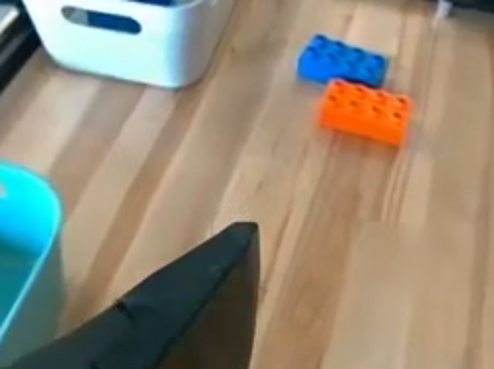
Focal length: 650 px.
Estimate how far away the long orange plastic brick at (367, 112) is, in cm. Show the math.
Physical size ≈ 6.2 cm
Endpoints: (323, 101), (407, 122)
Apparent size = √((407 - 323)² + (122 - 101)²) = 87 px
Depth = focal length × physical size / apparent size = 650 × 6.2 / 87 = 46.3 cm
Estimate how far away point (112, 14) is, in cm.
46.7
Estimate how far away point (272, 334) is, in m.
0.364
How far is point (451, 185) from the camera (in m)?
0.449
